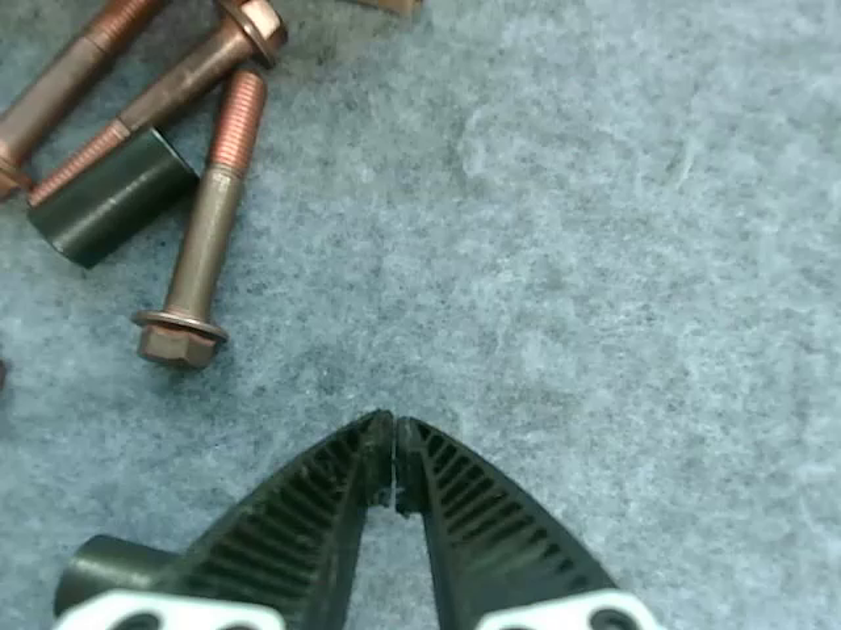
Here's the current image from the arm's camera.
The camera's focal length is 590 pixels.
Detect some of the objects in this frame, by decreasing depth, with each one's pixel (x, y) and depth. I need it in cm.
bronze flange bolt: [74, 71], 14.7 cm
bronze flange bolt: [247, 29], 14.4 cm
black metal cylinder: [96, 213], 13.4 cm
bronze flange bolt: [183, 334], 12.9 cm
black metal cylinder: [103, 563], 12.2 cm

